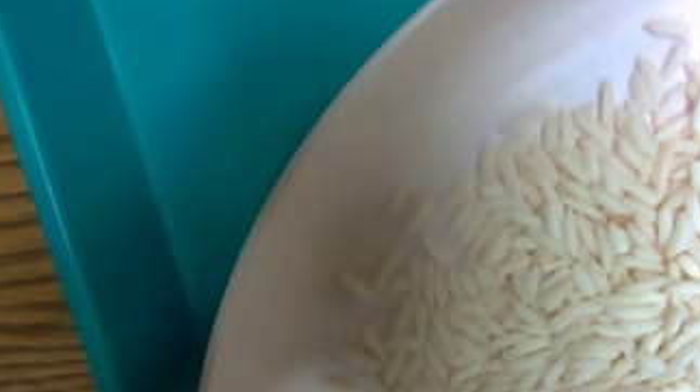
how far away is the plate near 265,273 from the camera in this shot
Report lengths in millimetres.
100 mm.
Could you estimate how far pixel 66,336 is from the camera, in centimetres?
12.4 cm.
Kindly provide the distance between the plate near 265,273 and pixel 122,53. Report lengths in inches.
1.8 in.
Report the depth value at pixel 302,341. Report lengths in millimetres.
105 mm.
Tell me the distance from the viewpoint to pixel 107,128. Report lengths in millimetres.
111 mm.
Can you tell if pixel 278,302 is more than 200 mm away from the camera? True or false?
False.
